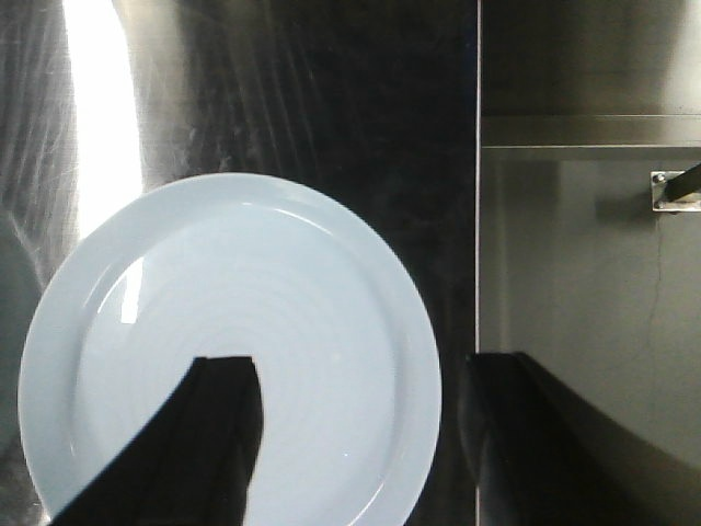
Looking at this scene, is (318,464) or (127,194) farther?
(127,194)

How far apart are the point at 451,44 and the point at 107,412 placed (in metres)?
0.239

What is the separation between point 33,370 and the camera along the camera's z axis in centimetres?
24.0

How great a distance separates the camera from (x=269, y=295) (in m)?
0.254

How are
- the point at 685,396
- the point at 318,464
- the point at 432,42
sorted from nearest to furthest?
the point at 318,464 < the point at 432,42 < the point at 685,396

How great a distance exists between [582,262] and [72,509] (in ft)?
3.278

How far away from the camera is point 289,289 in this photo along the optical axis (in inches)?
9.96

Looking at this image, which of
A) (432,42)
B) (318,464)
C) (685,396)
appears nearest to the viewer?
(318,464)

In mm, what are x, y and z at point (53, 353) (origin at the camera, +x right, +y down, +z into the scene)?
(-133, 49, 246)

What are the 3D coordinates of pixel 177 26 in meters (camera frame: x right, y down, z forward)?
(-0.090, -0.114, 0.289)

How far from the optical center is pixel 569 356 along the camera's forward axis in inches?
37.07

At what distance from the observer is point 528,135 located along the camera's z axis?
656 mm

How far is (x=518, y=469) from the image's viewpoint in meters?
0.078

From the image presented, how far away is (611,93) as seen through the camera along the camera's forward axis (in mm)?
656

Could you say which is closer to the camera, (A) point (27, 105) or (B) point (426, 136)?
(B) point (426, 136)

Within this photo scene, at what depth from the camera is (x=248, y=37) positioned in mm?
284

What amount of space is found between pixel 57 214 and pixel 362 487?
0.652ft

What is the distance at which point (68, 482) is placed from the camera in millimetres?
242

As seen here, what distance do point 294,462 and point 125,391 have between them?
0.282ft

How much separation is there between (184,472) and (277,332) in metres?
0.173

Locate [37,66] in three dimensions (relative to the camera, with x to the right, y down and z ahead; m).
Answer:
(-0.168, -0.096, 0.297)

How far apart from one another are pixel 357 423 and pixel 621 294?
33.32 inches

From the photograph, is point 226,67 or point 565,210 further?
point 565,210
